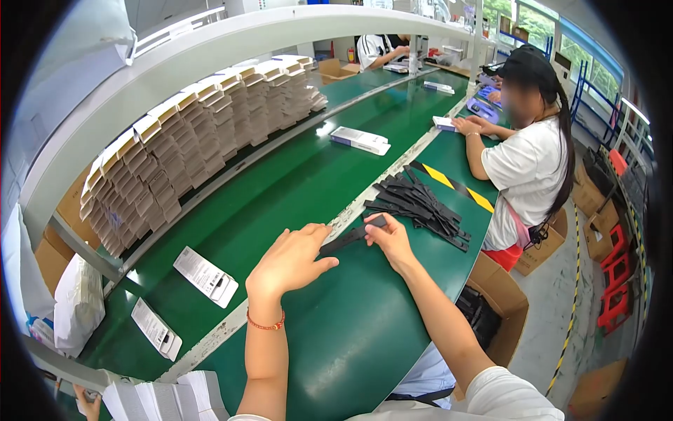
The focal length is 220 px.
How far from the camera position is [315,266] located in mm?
265

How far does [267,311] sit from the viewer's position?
0.749 feet

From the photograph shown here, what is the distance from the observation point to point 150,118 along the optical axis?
17.72 inches

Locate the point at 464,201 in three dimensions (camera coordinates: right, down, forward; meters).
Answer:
(0.375, -0.041, 0.522)

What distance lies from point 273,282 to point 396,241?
237 millimetres

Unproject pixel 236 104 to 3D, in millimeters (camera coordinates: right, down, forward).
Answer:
(-324, -385, 615)

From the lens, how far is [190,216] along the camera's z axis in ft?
1.92

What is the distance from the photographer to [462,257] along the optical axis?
426 millimetres

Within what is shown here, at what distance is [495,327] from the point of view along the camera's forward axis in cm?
71.3

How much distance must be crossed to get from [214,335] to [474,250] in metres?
0.62

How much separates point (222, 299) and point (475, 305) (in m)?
1.07

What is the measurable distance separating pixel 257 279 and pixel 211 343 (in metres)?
0.28

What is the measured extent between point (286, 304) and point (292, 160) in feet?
1.72

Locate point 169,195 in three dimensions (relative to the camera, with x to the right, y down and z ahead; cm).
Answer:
(-54.2, -7.1, 57.0)

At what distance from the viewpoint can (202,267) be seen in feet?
1.43

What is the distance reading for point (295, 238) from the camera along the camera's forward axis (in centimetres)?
27.8

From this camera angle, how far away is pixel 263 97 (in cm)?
68.8
